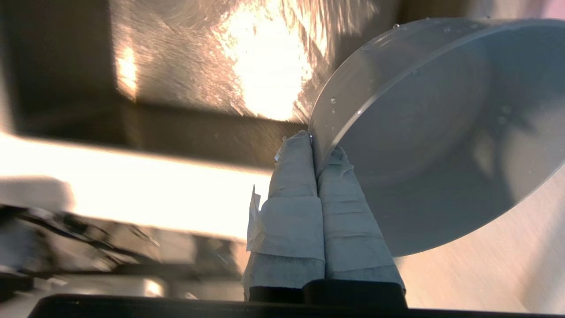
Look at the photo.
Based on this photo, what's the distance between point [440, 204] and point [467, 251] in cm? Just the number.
21.5
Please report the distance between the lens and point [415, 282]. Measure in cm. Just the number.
36.7
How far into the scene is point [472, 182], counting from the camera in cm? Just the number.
18.2
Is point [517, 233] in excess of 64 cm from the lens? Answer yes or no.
No.
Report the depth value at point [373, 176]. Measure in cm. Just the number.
19.9
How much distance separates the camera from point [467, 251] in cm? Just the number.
34.5
